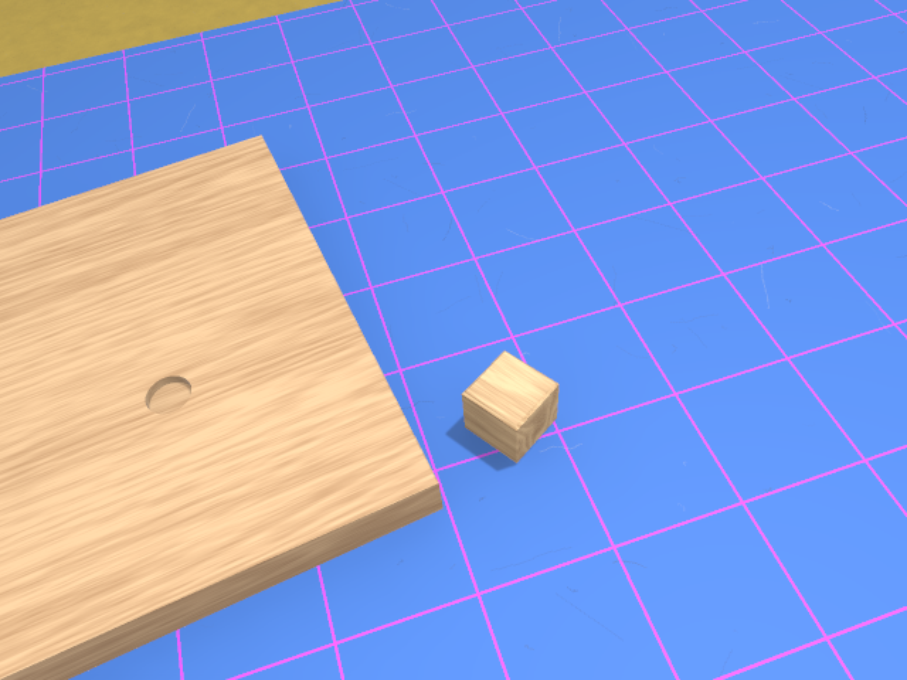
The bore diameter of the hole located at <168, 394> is 16 mm.
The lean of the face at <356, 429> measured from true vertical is 90°.
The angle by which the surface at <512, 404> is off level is 0°.
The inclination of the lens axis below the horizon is 52°.
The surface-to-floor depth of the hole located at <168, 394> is 4 mm.
